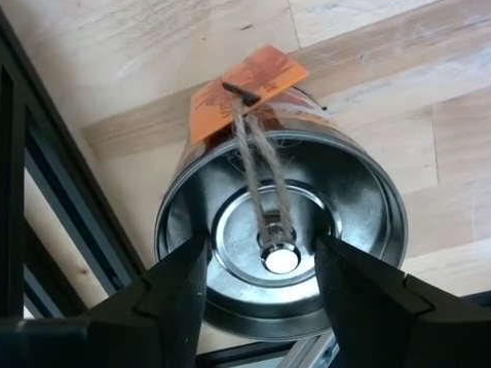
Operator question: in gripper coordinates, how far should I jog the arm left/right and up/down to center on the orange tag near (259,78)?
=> You'd move 1 mm right and 51 mm up.
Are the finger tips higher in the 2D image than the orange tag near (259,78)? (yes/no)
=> No.
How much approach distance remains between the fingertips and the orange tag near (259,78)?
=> Estimated 28 mm.
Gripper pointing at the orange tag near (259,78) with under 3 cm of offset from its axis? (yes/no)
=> no
